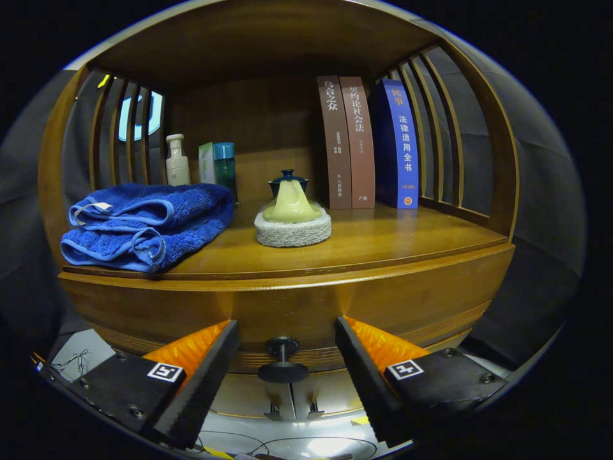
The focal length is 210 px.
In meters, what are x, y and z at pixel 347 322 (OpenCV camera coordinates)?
(0.027, 0.067, 0.121)

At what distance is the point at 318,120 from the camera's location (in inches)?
16.24

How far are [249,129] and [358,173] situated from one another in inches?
10.94

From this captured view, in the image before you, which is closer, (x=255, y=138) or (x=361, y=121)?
(x=361, y=121)

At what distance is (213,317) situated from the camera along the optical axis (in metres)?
0.12

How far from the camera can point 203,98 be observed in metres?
0.36

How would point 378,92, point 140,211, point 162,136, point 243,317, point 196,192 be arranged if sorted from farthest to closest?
point 162,136, point 378,92, point 196,192, point 140,211, point 243,317

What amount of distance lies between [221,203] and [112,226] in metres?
0.14

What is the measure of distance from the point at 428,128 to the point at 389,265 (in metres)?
0.33

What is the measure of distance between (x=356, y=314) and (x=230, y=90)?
1.795ft

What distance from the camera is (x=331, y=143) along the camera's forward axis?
0.941 ft

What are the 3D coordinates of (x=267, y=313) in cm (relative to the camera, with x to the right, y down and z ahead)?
(-2.4, 6.0, 12.0)

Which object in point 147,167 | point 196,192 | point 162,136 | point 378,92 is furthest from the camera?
point 162,136

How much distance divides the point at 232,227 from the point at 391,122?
0.30 metres

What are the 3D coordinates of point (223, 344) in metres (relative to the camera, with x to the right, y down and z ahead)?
(-0.044, 0.072, 0.092)

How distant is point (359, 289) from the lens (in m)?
0.12

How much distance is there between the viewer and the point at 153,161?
33.9 centimetres

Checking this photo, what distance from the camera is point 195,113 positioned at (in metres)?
0.37

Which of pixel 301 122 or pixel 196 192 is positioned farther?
pixel 301 122

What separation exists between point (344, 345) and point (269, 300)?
2.24 inches

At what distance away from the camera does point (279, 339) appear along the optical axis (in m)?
0.12

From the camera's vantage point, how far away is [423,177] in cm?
32.0

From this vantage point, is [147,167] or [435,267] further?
[147,167]
